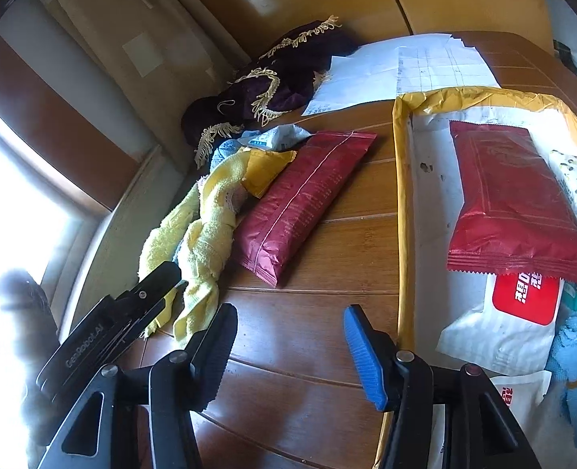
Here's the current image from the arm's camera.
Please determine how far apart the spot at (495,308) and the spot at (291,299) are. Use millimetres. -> 144 millimeters
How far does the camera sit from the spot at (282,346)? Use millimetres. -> 170 millimeters
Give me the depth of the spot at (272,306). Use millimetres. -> 193 millimeters
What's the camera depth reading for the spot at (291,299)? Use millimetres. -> 188 millimeters
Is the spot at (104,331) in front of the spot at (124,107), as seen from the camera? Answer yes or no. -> Yes
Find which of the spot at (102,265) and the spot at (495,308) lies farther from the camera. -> The spot at (102,265)
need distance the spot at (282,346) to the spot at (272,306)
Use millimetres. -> 35 millimeters
